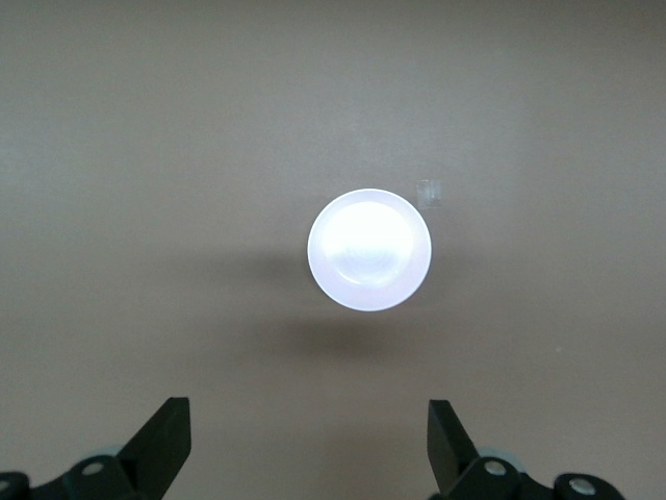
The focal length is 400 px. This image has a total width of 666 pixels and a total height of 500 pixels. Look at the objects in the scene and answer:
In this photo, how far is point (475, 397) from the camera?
0.454 m

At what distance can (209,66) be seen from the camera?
413mm

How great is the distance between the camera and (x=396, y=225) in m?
0.426

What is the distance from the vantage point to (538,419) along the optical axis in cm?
45.4

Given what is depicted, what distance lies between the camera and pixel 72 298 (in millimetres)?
456

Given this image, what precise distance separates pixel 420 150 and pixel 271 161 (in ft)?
0.515

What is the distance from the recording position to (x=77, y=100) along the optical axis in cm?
42.3

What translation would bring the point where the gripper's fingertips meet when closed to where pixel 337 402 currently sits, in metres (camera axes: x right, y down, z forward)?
(0.012, 0.107, 0.297)

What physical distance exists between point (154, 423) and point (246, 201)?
1.072 ft

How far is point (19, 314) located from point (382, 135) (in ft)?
1.502

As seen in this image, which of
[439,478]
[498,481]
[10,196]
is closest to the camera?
[498,481]

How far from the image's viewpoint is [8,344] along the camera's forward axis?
467 mm

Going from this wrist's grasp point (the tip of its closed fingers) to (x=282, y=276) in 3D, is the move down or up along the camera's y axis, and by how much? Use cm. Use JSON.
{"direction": "up", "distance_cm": 3.8}

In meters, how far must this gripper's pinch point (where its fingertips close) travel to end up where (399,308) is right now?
0.290

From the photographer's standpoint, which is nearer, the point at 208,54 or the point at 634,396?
the point at 208,54

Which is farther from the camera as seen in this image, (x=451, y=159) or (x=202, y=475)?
(x=202, y=475)

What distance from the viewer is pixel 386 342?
1.474 ft

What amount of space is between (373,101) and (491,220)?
0.575ft

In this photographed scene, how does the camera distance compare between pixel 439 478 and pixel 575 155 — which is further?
pixel 575 155

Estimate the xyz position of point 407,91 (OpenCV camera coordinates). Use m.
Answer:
(0.073, -0.166, 0.410)

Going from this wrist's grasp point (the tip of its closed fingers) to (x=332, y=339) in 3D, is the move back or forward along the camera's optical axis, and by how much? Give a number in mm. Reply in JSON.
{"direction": "forward", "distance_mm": 287}

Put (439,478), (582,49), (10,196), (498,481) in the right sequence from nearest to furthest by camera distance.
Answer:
(498,481), (439,478), (582,49), (10,196)

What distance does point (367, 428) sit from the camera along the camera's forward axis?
46.4cm

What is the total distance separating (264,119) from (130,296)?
24.8 centimetres

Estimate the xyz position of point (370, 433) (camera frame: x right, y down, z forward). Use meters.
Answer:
(0.040, 0.207, 0.465)

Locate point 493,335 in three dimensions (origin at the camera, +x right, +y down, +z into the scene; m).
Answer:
(0.174, 0.090, 0.443)

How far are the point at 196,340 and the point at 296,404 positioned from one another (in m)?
0.136
